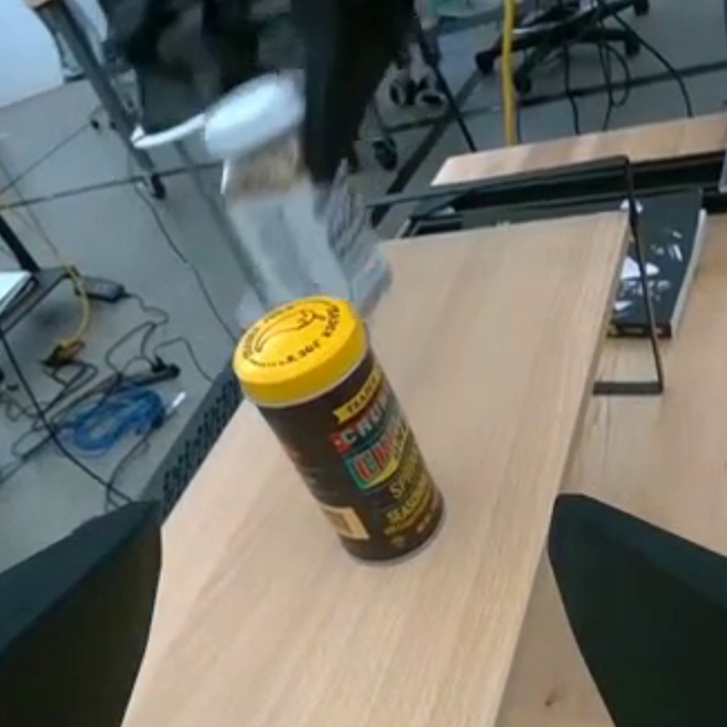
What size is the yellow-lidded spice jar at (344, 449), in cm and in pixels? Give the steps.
Actual size: about 11.4 cm
Edges: (280, 306), (394, 558)
Size in the image = sqrt((394 - 280)^2 + (558 - 306)^2) = 277 px
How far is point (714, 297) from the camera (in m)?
0.543
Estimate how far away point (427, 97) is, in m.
2.995
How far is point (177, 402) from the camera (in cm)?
209.2
